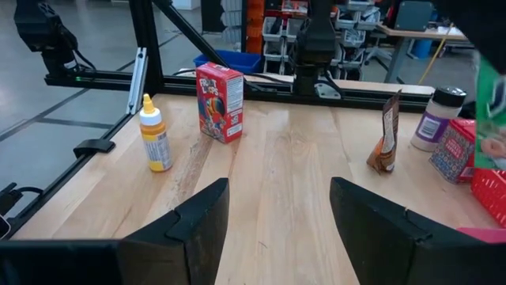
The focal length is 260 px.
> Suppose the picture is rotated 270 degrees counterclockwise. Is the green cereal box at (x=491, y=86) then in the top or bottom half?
Bottom.
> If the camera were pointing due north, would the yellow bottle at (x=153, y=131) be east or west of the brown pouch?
West.
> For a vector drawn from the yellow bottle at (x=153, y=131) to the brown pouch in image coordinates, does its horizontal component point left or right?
Right.
